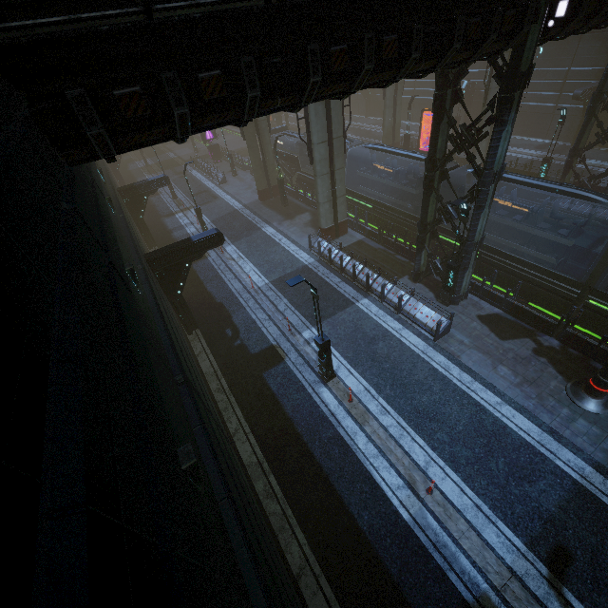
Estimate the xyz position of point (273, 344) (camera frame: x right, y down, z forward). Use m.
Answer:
(-1.55, 2.03, 15.28)

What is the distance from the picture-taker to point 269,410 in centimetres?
1255

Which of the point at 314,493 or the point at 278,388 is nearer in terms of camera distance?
the point at 314,493

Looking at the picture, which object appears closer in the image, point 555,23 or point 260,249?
point 555,23

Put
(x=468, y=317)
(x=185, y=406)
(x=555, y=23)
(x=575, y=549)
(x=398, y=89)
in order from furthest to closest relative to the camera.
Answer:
(x=398, y=89) > (x=468, y=317) > (x=555, y=23) > (x=575, y=549) > (x=185, y=406)

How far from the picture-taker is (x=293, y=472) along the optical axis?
1065 cm

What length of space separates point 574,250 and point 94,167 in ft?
68.0

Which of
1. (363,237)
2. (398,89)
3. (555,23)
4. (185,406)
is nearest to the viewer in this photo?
(185,406)

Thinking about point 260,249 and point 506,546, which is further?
point 260,249

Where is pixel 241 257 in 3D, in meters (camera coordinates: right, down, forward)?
(-4.49, -3.33, 21.95)

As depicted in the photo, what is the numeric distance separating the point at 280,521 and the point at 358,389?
5.43 metres

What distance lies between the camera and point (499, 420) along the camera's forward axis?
36.2 feet

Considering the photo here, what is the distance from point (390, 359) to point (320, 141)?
42.3 feet

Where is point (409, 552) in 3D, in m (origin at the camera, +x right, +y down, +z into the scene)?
(3.01, 7.07, 8.65)

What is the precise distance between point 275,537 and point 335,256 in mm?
14744

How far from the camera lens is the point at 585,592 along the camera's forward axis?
7629 millimetres

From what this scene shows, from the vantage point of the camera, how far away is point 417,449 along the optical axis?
10.7 metres

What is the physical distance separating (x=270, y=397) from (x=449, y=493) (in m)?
7.23

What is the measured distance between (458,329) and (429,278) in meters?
4.00

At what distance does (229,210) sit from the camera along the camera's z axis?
28.7m

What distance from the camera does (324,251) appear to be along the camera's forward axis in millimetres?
20406

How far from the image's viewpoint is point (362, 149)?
74.5 feet

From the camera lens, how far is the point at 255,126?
25344mm
